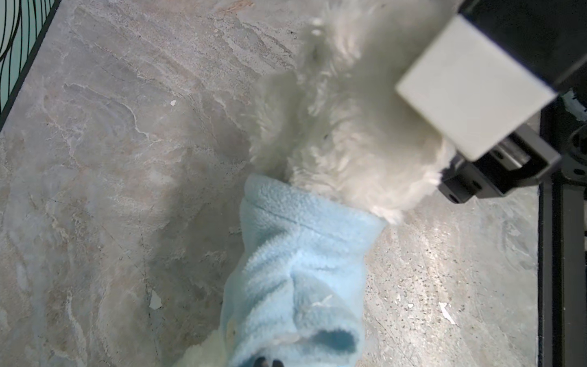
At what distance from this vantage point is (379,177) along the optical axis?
127mm

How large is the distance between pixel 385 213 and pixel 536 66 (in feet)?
0.24

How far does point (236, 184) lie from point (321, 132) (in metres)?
0.23

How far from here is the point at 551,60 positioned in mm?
76

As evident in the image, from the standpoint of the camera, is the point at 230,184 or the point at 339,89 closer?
the point at 339,89

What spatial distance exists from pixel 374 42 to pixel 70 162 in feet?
1.36

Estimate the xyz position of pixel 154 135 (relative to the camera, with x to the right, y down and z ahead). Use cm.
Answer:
(-19.1, -6.0, 36.3)

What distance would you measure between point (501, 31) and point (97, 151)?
0.42 m

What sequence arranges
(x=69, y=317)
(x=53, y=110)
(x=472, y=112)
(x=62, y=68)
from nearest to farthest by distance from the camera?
(x=472, y=112) → (x=69, y=317) → (x=53, y=110) → (x=62, y=68)

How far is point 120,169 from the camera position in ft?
1.14

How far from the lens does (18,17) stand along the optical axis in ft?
1.40

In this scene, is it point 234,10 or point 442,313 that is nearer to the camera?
point 442,313

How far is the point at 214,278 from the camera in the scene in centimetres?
30.0

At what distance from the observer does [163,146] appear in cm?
35.7

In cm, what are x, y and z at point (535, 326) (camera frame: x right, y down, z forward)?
(24.0, 13.4, 28.6)

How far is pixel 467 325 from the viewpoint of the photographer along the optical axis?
28.6 centimetres

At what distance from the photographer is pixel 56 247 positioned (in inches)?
12.30

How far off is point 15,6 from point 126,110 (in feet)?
0.89

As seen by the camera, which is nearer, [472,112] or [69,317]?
[472,112]

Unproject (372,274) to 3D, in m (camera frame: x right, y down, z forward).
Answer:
(0.084, 0.095, 0.302)

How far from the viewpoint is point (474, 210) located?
0.33 m

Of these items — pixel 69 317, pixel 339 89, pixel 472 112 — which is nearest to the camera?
pixel 472 112

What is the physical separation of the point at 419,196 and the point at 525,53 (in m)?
0.07
